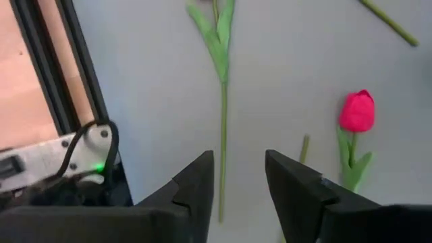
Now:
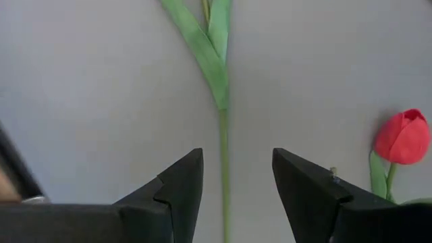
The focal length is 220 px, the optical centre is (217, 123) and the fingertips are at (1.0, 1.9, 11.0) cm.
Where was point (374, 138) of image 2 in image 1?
[340, 115]
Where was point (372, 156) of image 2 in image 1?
[338, 130]
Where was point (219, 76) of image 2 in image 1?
[221, 57]
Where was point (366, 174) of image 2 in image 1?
[334, 145]
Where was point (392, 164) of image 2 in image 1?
[354, 134]
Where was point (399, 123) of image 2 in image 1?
[352, 99]
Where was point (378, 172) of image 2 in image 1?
[343, 142]
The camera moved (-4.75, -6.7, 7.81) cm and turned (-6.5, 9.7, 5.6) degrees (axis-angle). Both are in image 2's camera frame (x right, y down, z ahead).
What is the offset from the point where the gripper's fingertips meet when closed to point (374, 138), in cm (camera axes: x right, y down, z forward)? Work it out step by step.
In image 1: (340, 115)
Lens distortion: small
Corrected for the turn = (340, 115) rotated by (6.5, -9.7, -5.6) degrees = (294, 82)
Parallax in x = 294 − 374 = -80 px
Pixels from centre = 294 − 217 = 77 px
Depth = (focal length × move right − pixels from centre × move ahead) / parallax = (220 × (-4.75) − 77 × 7.81) / (-80) = (-1045 − 601.37) / (-80) = -1646.37 / (-80) = 20.6 cm
Right of the camera ≈ 14.9 cm
Down from the camera ≈ 1.3 cm
Offset = (right, down, depth) − fingertips = (14.9, 1.3, 20.6) − (1.0, 1.9, 11.0) = (13.9, -0.6, 9.6) cm
If I closed now, would that point be between the fingertips? no
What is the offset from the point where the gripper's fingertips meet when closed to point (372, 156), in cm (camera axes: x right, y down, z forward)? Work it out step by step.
In image 1: (338, 130)
Lens distortion: small
Corrected for the turn = (338, 130) rotated by (6.5, -9.7, -5.6) degrees = (293, 96)
Parallax in x = 293 − 372 = -79 px
Pixels from centre = 293 − 217 = 76 px
Depth = (focal length × move right − pixels from centre × move ahead) / parallax = (220 × (-4.75) − 76 × 7.81) / (-79) = (-1045 − 593.56) / (-79) = -1638.56 / (-79) = 20.7 cm
Right of the camera ≈ 14.8 cm
Down from the camera ≈ 3.2 cm
Offset = (right, down, depth) − fingertips = (14.8, 3.2, 20.7) − (1.0, 1.9, 11.0) = (13.8, 1.3, 9.7) cm
If I closed now, would that point be between the fingertips? no
